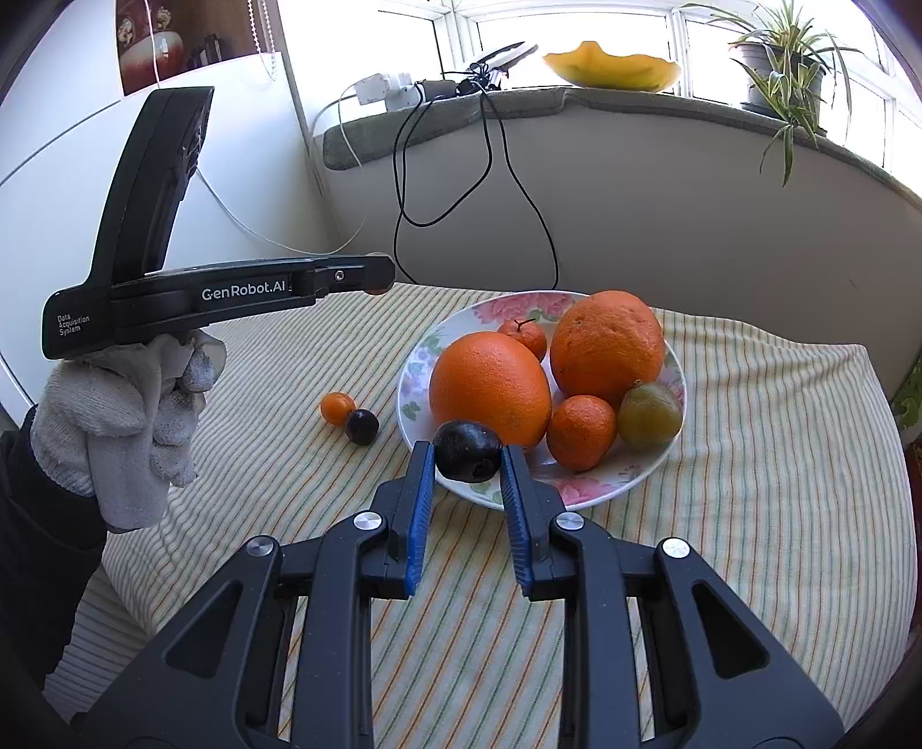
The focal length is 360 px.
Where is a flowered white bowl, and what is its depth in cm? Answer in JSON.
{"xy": [622, 469], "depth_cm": 15.7}
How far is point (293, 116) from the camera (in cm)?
46.9
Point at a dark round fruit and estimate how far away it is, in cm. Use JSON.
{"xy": [468, 448], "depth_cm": 11.6}
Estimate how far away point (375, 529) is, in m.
0.073
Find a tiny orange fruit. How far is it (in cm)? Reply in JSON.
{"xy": [584, 422], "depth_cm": 15.9}
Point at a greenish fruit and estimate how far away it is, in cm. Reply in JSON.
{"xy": [651, 412], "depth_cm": 14.7}
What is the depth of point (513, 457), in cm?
10.7
